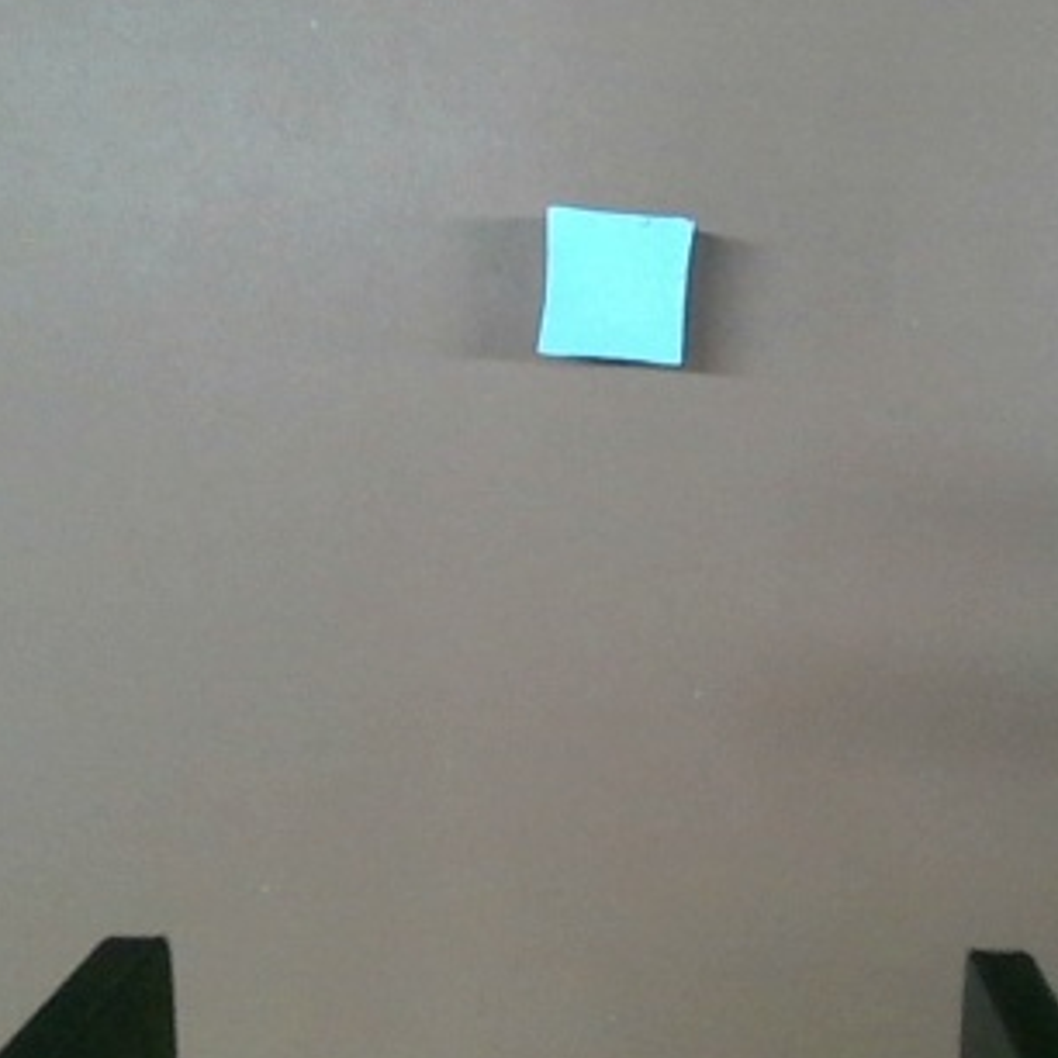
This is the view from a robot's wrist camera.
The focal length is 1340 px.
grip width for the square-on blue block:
5.7cm
